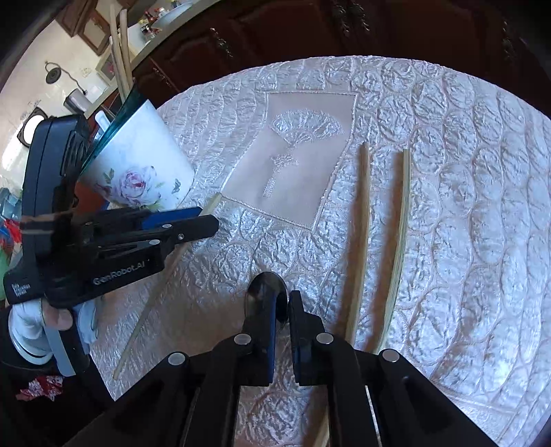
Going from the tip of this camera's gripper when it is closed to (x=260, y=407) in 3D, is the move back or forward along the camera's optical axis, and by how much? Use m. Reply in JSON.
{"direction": "back", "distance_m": 0.028}

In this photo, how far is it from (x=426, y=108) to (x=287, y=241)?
15.7 cm

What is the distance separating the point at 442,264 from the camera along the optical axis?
97 mm

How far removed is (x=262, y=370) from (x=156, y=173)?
19.5 cm

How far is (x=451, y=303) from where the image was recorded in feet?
0.281

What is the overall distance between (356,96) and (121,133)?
20.4 centimetres

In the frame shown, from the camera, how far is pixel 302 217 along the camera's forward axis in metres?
0.145

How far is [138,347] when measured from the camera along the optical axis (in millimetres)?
155

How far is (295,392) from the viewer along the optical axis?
0.326ft

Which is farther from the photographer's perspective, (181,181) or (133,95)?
(181,181)

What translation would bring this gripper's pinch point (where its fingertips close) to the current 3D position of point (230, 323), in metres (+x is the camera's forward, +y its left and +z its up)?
(0.004, 0.033, -0.017)

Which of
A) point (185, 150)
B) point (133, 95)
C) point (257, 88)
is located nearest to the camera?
point (133, 95)

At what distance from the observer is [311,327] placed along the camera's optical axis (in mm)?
90

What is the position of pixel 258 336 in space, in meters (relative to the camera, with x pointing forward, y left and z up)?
(0.082, 0.008, -0.038)

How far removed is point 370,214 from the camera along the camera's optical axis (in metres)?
0.126

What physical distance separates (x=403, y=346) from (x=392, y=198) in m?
0.092

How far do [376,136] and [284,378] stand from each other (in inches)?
7.20

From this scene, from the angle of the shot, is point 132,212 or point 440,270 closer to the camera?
point 440,270

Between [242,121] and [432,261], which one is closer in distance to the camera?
[432,261]

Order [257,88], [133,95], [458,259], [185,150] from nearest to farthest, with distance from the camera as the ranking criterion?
[458,259]
[133,95]
[257,88]
[185,150]

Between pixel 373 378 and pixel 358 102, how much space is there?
0.632 ft

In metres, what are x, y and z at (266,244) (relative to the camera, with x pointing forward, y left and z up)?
(0.148, 0.008, 0.000)

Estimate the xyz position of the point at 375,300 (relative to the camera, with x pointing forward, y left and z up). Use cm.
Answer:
(10.5, -5.3, -3.1)

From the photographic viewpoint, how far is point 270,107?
193 mm

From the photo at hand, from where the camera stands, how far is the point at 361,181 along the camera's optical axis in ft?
0.449

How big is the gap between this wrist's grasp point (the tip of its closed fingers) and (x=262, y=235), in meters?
0.051

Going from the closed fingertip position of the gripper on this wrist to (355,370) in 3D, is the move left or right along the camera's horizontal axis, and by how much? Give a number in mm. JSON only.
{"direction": "right", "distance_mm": 26}
